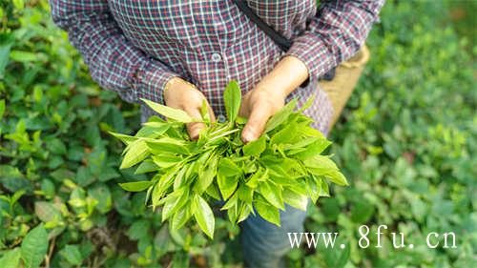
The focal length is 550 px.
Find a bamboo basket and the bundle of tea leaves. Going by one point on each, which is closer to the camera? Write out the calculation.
Bamboo basket: pixel (344, 81), depth ≈ 119.3 cm
Bundle of tea leaves: pixel (229, 165), depth ≈ 72.2 cm
Depths: 72.2 < 119.3
Closer: bundle of tea leaves
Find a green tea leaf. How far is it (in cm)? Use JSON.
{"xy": [169, 112], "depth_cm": 75.5}
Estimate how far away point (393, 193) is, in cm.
132.5
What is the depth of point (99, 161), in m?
1.08
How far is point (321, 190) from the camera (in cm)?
78.8
